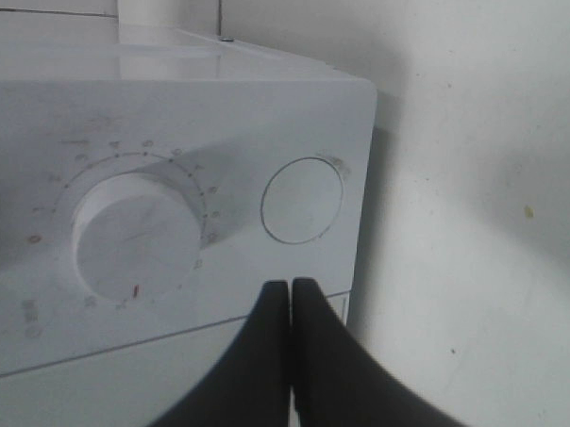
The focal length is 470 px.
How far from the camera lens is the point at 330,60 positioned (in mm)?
236

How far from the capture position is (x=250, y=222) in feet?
0.57

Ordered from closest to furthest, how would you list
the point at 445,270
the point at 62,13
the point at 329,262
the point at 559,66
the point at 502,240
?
1. the point at 559,66
2. the point at 502,240
3. the point at 445,270
4. the point at 329,262
5. the point at 62,13

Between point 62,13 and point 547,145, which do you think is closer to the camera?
point 547,145

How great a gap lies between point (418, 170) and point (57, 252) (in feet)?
0.43

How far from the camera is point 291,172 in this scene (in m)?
0.17

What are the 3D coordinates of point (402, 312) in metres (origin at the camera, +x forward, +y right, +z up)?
(0.197, 0.048, -0.041)

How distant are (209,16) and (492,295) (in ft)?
1.10

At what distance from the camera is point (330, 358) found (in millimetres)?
83

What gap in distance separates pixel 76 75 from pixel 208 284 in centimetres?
8.4

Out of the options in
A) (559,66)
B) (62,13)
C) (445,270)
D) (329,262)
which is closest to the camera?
(559,66)

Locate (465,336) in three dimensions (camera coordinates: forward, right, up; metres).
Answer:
(0.167, 0.062, -0.042)

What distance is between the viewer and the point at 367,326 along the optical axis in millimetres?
219

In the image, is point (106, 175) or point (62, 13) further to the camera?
point (62, 13)

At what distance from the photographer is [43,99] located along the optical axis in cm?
13.0

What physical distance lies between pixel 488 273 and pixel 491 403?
42mm

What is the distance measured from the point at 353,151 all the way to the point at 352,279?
0.06 metres

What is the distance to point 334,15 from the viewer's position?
23.1 centimetres

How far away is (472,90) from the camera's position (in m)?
0.16

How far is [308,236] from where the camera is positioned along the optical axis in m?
0.19

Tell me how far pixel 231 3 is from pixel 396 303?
266mm

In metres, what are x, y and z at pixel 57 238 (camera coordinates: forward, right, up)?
(0.146, -0.070, -0.008)

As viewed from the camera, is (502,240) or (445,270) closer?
(502,240)
